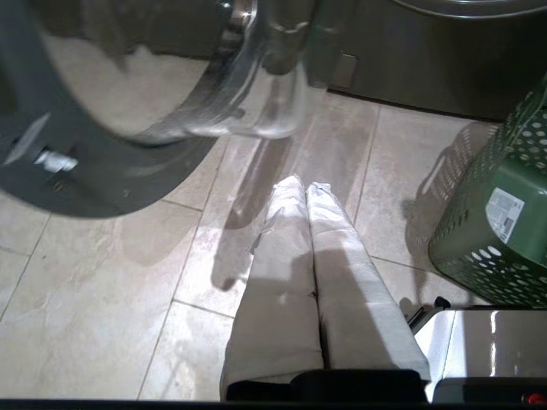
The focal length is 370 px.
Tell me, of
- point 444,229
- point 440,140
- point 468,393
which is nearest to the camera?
point 468,393

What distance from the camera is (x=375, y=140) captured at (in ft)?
2.913

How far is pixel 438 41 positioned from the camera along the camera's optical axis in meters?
0.705

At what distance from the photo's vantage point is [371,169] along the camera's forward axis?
864 mm

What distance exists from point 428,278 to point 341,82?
485 millimetres

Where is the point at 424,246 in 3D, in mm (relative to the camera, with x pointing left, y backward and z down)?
(-327, -805, 90)

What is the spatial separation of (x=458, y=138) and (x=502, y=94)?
12.7 centimetres

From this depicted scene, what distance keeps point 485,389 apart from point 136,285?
0.649 metres

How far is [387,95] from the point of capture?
2.911 feet

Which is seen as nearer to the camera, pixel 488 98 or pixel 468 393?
pixel 468 393

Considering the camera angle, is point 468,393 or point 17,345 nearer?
point 468,393

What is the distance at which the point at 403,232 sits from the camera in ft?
2.675

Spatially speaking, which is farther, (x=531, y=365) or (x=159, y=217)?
(x=159, y=217)

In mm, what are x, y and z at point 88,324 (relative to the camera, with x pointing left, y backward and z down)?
(385, -760, 250)

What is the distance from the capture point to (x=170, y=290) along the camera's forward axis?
0.779 m

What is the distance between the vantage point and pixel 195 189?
847mm

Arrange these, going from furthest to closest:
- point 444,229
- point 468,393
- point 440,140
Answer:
point 440,140 > point 444,229 > point 468,393

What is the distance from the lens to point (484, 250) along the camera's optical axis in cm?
52.6

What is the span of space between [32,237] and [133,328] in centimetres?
31.6

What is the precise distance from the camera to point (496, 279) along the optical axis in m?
0.590

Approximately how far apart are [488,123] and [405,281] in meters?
0.447

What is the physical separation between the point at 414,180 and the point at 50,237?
83.0cm

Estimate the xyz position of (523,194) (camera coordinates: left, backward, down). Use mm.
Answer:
(-564, -840, -24)
